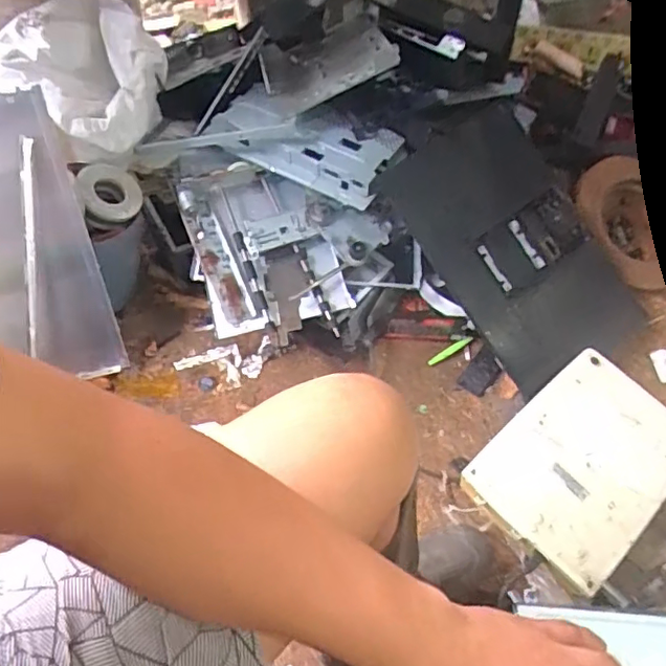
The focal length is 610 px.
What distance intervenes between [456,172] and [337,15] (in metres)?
0.366

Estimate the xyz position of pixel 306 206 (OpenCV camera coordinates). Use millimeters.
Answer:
(-42, -200, 959)

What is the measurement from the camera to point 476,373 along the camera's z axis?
3.208ft

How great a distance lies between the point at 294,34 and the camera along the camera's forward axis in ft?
3.417

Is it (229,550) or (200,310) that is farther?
(200,310)

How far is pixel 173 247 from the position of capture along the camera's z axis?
1.009 m

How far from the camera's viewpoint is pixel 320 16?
1053 mm

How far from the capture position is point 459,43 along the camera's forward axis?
100.4 centimetres

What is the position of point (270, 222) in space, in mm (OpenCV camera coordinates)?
(-97, -173, 948)

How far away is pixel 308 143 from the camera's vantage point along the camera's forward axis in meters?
0.964

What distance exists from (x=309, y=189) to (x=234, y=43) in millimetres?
430

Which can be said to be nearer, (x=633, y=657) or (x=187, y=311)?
(x=633, y=657)

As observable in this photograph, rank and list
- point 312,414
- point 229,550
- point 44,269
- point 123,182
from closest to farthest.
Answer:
point 229,550 < point 312,414 < point 123,182 < point 44,269

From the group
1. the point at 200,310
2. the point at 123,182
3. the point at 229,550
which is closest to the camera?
the point at 229,550

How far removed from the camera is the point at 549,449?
82.8 centimetres

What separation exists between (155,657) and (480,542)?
53.1cm

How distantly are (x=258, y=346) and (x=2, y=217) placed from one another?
62.6 cm

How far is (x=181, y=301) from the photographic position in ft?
3.459

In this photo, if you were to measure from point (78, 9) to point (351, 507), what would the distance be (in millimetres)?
1051

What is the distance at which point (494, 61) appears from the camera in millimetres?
1070

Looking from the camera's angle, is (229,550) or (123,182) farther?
(123,182)

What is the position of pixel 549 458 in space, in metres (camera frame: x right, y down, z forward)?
(0.294, 0.170, 0.824)

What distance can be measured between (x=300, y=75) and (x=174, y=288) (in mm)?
418
